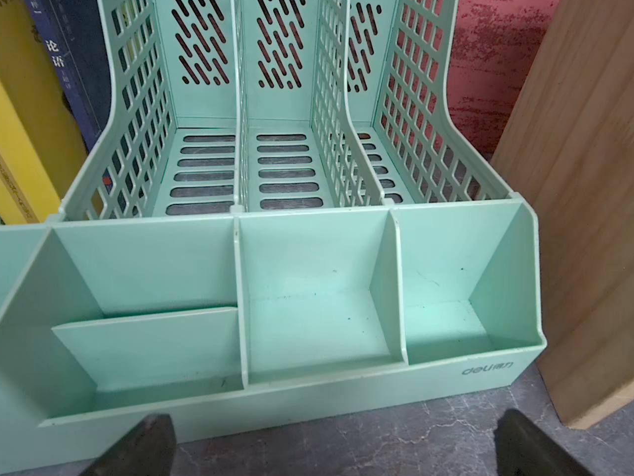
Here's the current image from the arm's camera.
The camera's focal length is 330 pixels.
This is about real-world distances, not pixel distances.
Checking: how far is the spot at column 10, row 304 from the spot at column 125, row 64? It comes to 0.189 m.
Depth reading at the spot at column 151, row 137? The spot at column 151, row 137 sits about 0.296 m away.
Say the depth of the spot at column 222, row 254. Approximately 0.175 m.
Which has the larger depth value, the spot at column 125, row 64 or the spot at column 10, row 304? Looks like the spot at column 125, row 64.
